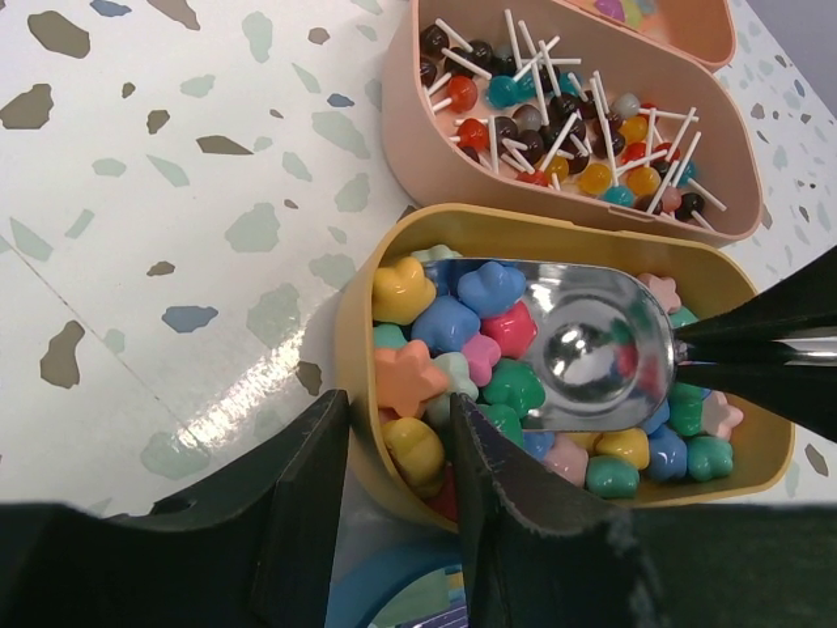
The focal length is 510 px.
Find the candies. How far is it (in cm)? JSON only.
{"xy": [449, 321], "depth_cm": 16.3}
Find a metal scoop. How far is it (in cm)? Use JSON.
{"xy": [597, 355], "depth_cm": 18.6}
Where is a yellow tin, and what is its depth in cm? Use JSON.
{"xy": [357, 326], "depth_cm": 14.4}
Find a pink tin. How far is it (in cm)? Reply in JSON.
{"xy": [430, 158], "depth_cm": 18.2}
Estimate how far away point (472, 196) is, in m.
0.187
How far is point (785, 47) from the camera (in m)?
0.418
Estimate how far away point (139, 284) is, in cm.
15.8
